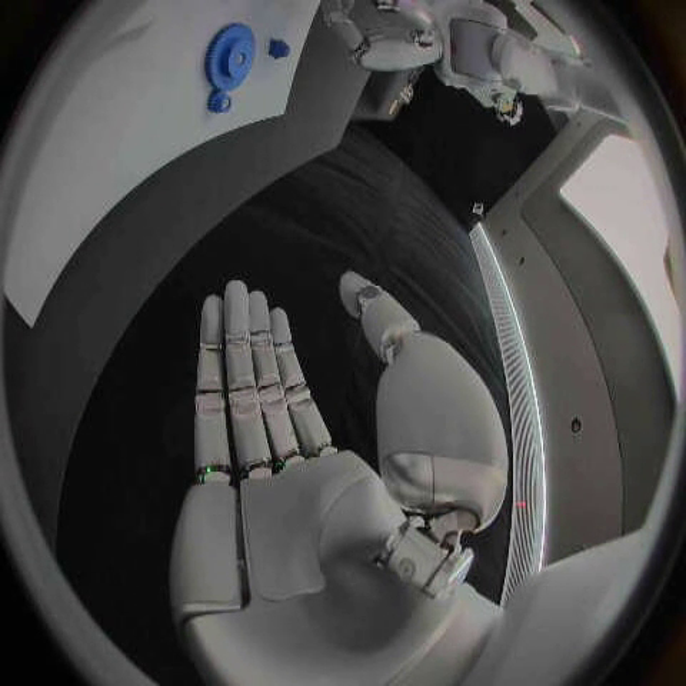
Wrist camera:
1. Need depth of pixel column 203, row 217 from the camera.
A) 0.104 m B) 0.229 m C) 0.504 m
B
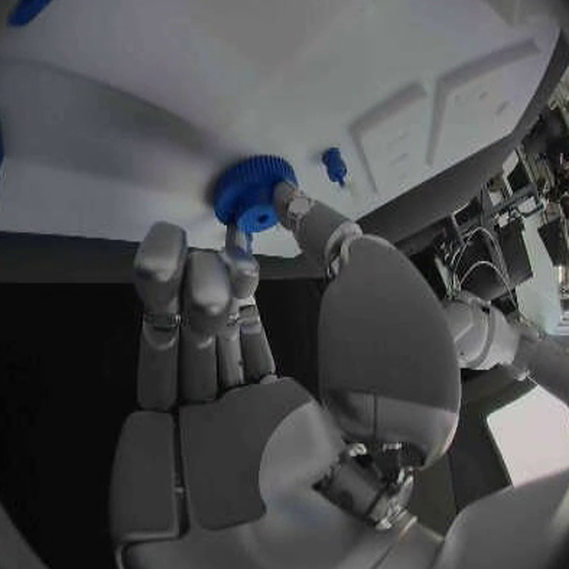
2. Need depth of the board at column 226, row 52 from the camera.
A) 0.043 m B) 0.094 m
A
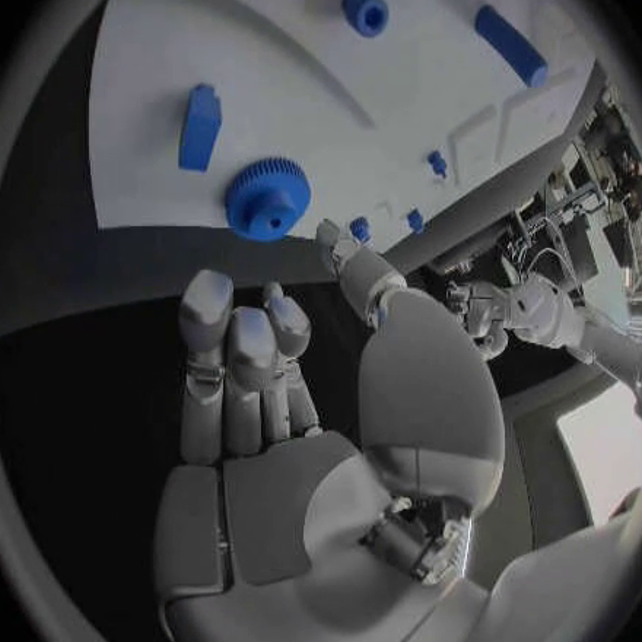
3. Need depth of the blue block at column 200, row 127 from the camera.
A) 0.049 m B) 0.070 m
A
